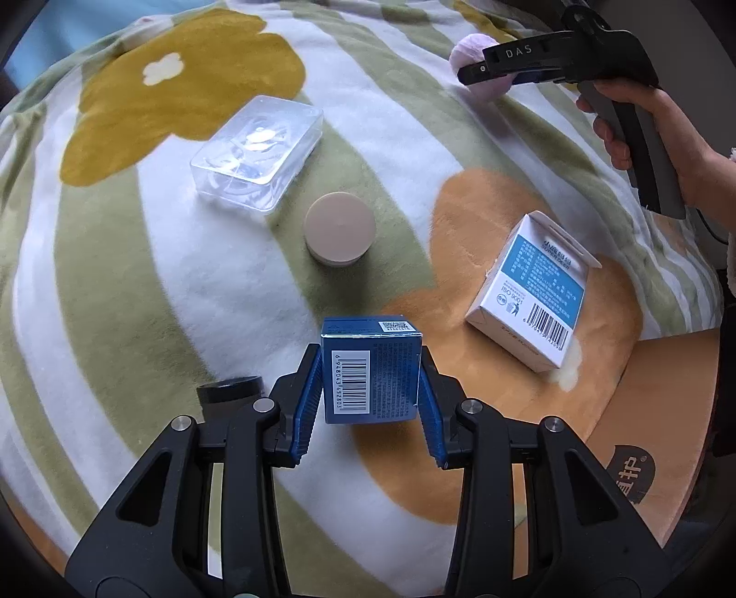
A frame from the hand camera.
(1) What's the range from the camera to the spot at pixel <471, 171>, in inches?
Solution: I'd estimate 7.7 inches.
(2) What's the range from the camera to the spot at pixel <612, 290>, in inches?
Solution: I'd estimate 7.7 inches.
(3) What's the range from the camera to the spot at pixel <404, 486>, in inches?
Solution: I'd estimate 5.2 inches.
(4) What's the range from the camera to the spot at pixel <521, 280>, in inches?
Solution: I'd estimate 6.2 inches.
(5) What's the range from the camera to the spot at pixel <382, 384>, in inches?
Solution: I'd estimate 4.1 inches.
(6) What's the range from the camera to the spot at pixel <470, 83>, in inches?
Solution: I'd estimate 8.1 inches.
